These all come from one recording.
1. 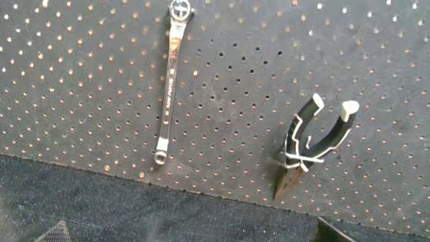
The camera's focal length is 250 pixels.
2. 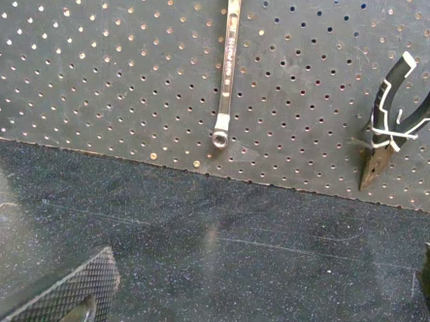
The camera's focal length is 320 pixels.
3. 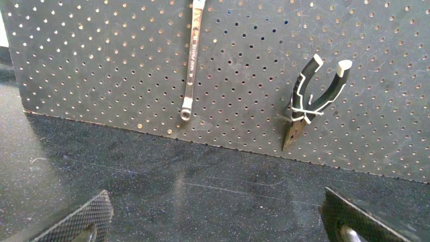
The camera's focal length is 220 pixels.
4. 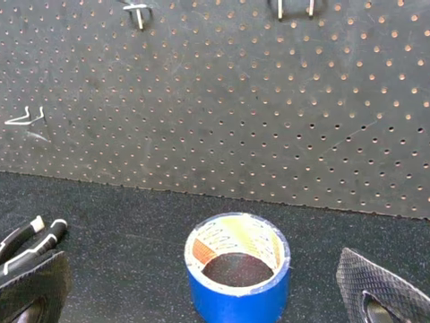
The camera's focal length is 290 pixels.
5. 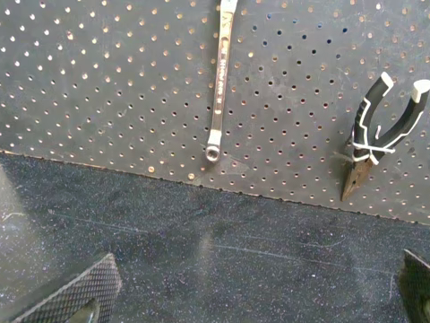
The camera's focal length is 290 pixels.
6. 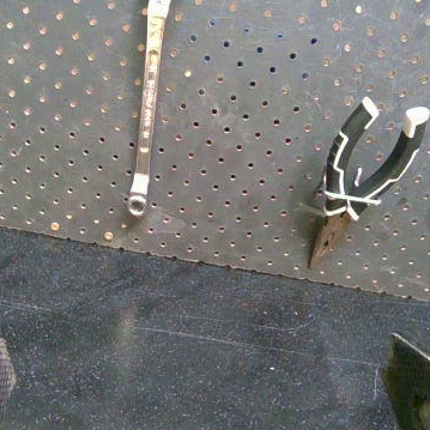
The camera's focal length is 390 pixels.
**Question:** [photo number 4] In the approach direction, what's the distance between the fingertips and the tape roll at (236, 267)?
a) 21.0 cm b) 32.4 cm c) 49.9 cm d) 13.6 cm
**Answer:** d)

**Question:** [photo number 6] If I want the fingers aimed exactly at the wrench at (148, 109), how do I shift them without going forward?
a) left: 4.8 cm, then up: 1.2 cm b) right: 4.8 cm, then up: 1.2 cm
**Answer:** a)

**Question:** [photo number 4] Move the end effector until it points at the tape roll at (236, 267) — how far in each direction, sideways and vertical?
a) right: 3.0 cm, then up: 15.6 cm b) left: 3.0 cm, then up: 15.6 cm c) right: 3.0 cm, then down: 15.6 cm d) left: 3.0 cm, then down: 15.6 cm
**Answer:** c)

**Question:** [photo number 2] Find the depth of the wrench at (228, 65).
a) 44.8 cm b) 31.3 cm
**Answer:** b)

